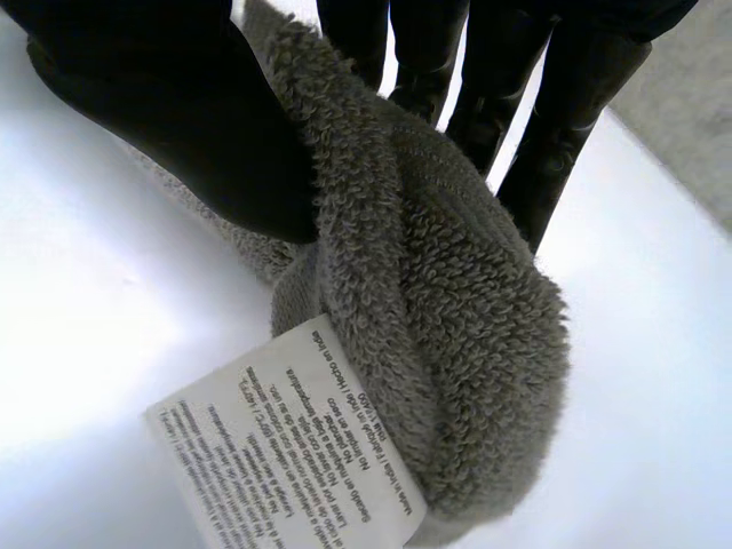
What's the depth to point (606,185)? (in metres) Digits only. 0.511
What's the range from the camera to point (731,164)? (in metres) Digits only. 0.517
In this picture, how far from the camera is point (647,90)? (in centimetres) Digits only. 55.8
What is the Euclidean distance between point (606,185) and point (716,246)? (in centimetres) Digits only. 15.0
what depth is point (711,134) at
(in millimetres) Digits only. 522
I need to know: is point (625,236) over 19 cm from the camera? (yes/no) yes
